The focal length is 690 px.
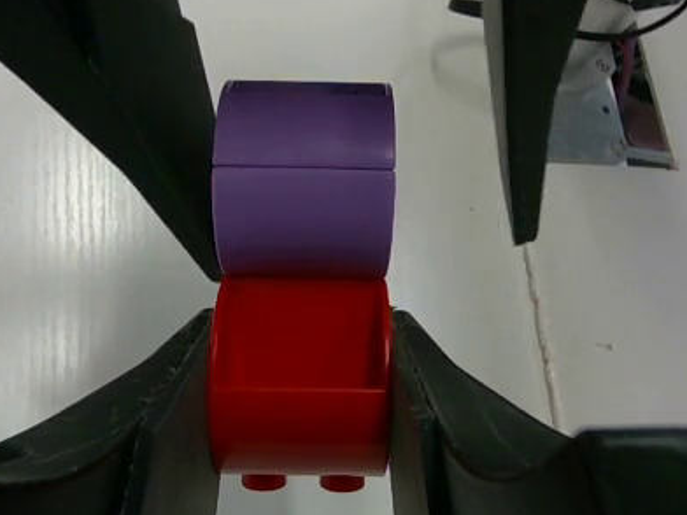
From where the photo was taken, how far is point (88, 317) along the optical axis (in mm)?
339

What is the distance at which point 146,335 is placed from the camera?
1.132ft

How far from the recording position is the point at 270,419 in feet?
0.40

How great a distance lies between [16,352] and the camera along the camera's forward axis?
1.066ft

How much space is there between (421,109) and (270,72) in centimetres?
9.8

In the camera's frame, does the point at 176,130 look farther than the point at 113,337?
No

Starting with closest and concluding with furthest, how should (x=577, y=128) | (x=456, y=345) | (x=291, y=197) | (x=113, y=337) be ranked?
(x=291, y=197)
(x=113, y=337)
(x=456, y=345)
(x=577, y=128)

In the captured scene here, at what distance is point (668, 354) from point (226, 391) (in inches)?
15.03

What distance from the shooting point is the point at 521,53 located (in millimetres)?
114

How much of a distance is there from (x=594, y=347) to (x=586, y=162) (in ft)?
0.41

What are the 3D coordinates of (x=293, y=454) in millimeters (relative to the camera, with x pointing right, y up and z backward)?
(-9, -36, -125)

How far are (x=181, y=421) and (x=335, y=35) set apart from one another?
14.66 inches

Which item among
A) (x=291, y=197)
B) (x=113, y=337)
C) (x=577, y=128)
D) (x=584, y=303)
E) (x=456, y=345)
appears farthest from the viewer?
(x=577, y=128)

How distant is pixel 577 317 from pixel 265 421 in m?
0.34

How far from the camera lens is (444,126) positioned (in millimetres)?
437

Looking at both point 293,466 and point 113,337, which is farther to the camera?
point 113,337

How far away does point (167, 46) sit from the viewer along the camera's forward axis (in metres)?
0.14

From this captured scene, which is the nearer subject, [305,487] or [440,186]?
[305,487]

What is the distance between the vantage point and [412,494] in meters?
0.10

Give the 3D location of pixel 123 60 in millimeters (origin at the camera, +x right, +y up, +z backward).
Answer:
(-39, 35, -119)

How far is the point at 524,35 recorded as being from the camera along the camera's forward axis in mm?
111

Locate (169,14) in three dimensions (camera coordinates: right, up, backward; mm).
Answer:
(-38, 52, -146)

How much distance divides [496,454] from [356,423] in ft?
0.17
